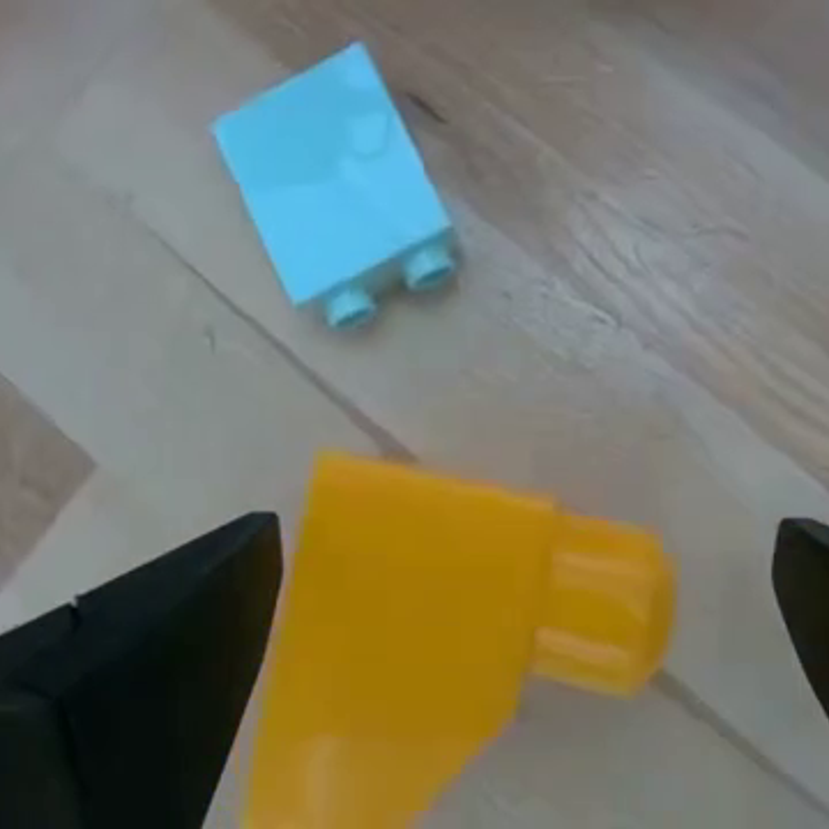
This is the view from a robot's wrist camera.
Question: Would a hand coming straight in from the right edge of the frame pass the yellow block near <464, 588>'s horizontal position before reaching the light-blue block near <318, 153>'s? Answer in JSON.
Answer: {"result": "yes"}

Question: Tap the light-blue block near <318, 153> on its right side, camera view. Does the light-blue block near <318, 153> end up closer or farther, relative to the yellow block near <464, 588>? Answer in JSON.
Answer: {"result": "farther"}

Question: In pixel coordinates where y counts downward from the top row, which of the yellow block near <464, 588> or the light-blue block near <318, 153> has the larger y value? Answer in JSON.
Answer: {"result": "the yellow block"}

